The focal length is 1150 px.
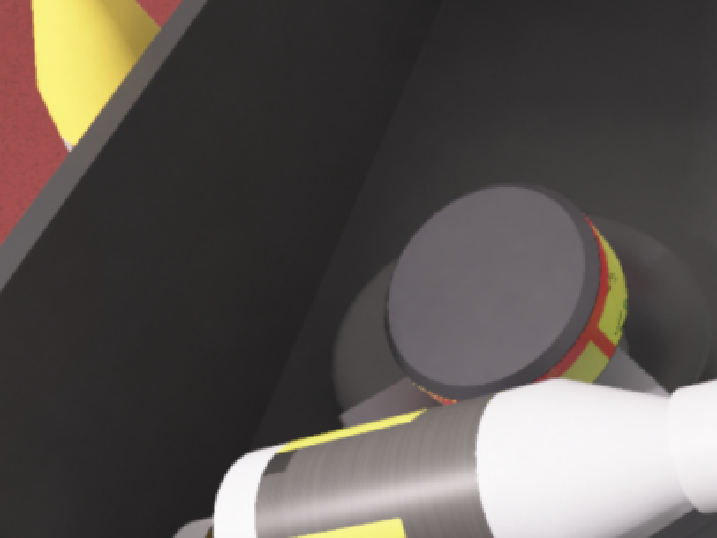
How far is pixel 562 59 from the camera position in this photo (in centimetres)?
69.4

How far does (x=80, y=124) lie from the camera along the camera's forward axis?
0.506 m

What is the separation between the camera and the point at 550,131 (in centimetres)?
64.1

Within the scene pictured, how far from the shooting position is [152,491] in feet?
1.432

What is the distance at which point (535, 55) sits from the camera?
0.703m

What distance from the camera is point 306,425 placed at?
51.5cm

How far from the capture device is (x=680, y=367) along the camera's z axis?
1.534ft

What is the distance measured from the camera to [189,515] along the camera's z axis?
46.3cm
